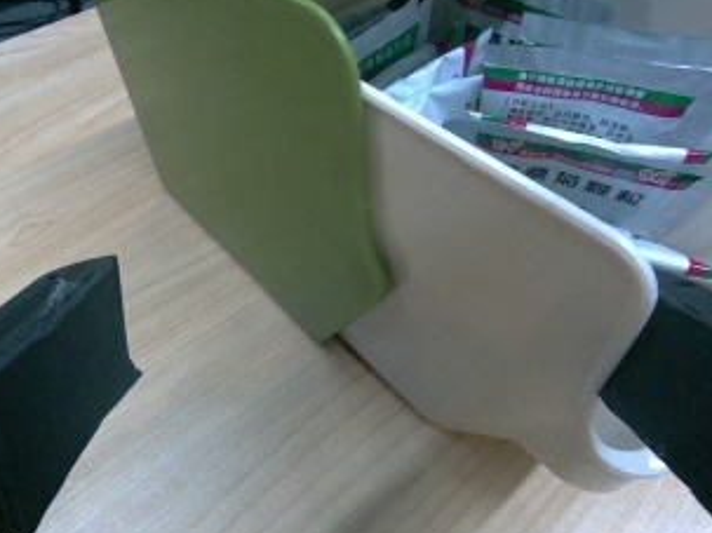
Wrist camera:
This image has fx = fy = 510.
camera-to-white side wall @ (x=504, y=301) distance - 9.4 cm.
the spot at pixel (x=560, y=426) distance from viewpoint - 10.4 cm.
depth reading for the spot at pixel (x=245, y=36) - 11.1 cm.
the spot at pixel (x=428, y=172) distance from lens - 8.8 cm.
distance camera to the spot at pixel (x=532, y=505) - 16.2 cm.
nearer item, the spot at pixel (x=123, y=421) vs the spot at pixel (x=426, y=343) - The spot at pixel (x=426, y=343).
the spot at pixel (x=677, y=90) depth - 15.3 cm.
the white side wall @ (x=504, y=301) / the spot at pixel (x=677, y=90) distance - 10.5 cm.
